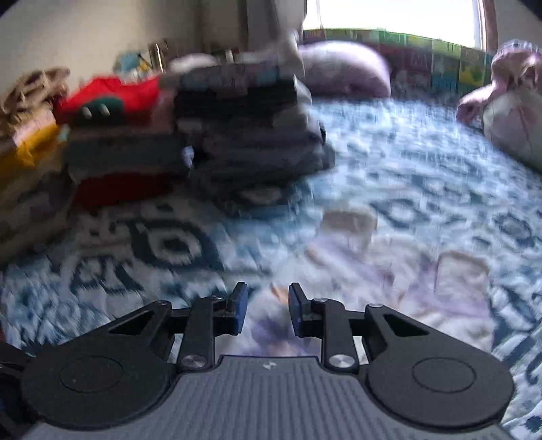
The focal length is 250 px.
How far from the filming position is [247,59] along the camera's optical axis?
29.7 cm

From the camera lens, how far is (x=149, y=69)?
130.7 centimetres

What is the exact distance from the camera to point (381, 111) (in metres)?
0.792

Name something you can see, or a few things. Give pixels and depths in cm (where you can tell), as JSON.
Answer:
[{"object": "pink-white cushion", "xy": [508, 102]}, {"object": "bedspread", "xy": [169, 244], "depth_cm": 30.1}, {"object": "pale lilac-white garment", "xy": [373, 271], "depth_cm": 23.2}, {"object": "red garment", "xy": [119, 91], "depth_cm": 34.0}]

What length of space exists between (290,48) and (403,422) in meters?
0.382

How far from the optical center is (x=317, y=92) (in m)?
1.031

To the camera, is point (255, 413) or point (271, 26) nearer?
point (255, 413)

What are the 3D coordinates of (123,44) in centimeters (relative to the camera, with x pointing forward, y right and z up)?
(121.2, -104.5, 132.8)

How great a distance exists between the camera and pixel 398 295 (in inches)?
8.08

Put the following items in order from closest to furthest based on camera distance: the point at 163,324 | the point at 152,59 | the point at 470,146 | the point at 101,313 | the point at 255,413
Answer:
the point at 255,413 < the point at 163,324 < the point at 101,313 < the point at 470,146 < the point at 152,59

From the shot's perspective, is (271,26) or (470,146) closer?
(470,146)

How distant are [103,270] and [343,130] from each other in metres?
0.618

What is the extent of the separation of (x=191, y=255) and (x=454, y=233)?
33.7 cm

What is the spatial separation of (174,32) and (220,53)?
0.474 metres

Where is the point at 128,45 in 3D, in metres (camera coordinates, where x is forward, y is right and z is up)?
(1.248, -1.016, 1.330)

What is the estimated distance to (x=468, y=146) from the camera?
526 millimetres

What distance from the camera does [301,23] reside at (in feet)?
4.182

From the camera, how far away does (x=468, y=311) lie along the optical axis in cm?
17.5
